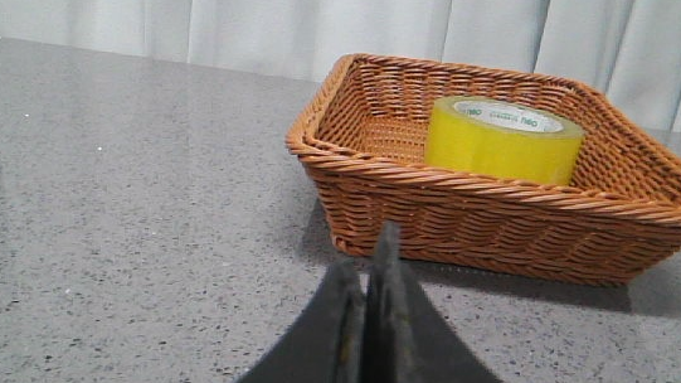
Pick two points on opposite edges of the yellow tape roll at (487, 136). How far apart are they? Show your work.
Actual size ≈ 10.5 cm
Opposite edges: (430, 126), (577, 154)
Size in the image = √((577 − 430)² + (154 − 126)²) = 150 px
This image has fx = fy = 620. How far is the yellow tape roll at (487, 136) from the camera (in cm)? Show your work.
Distance = focal length × actual size / size in the image = 620 × 10.5 / 150 = 43.4 cm
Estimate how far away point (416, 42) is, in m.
0.76
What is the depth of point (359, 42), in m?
0.77
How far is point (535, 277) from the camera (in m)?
0.36
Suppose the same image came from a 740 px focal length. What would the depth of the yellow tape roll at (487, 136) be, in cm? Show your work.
Distance = focal length × actual size / size in the image = 740 × 10.5 / 150 = 51.8 cm
